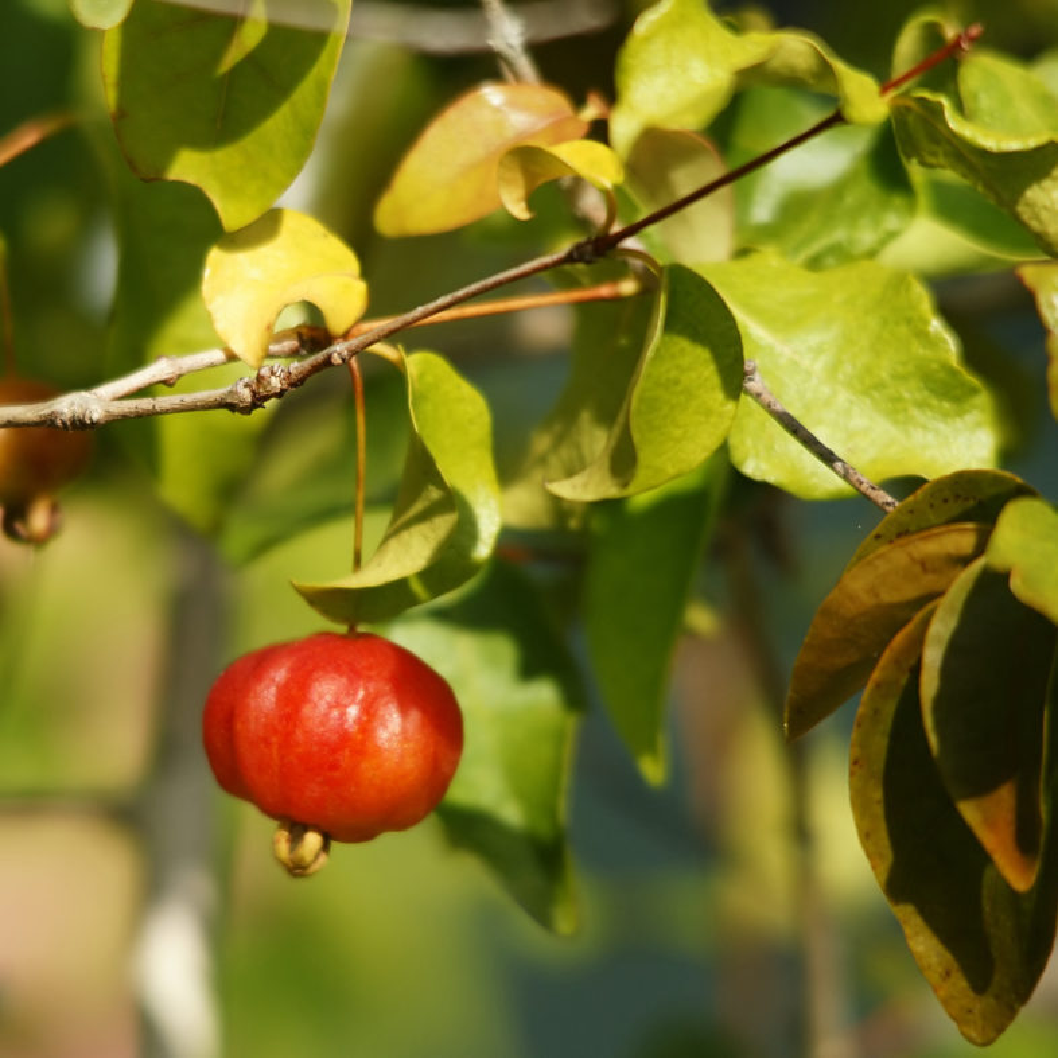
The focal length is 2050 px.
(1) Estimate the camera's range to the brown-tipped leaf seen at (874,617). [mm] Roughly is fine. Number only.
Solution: 184
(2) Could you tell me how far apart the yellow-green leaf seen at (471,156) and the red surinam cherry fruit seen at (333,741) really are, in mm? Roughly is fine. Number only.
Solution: 63
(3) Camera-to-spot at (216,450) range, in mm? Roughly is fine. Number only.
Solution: 239
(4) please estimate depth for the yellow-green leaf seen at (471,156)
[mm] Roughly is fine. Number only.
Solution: 214
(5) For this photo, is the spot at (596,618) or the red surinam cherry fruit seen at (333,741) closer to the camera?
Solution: red surinam cherry fruit seen at (333,741)
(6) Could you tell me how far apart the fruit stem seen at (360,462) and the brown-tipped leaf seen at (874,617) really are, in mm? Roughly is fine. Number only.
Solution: 57
